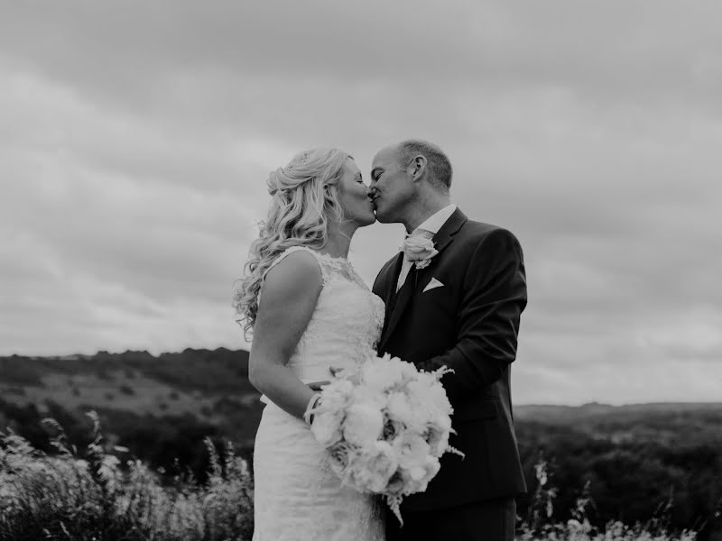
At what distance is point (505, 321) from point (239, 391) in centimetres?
1641

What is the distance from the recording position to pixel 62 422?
13.9 meters

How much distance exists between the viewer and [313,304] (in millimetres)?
4364

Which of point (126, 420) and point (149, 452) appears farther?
point (126, 420)

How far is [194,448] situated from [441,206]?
812 centimetres

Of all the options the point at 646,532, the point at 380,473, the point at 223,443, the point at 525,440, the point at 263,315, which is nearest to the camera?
the point at 380,473

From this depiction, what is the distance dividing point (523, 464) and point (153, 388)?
10558 millimetres

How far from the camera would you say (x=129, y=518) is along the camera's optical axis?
7.63m

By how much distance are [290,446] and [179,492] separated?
20.0ft

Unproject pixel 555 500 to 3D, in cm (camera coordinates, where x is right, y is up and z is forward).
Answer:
(240, -285, 1113)

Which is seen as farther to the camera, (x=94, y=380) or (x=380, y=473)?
(x=94, y=380)

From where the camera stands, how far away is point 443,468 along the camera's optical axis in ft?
14.4

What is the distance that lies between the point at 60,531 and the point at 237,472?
220 cm

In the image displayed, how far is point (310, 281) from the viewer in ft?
14.2

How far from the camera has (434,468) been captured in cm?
358

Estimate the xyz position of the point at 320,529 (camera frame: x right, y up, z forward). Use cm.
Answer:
(-19, -120, 420)

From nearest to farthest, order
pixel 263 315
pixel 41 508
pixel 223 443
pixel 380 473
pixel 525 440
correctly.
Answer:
1. pixel 380 473
2. pixel 263 315
3. pixel 41 508
4. pixel 223 443
5. pixel 525 440

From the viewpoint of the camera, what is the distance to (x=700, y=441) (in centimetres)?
1375

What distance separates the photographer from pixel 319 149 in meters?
4.78

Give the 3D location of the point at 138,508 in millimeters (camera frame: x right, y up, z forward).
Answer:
(-1895, -2034, 7746)

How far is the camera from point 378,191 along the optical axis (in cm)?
505

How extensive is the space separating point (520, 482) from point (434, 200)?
1606 mm

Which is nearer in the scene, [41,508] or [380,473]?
[380,473]
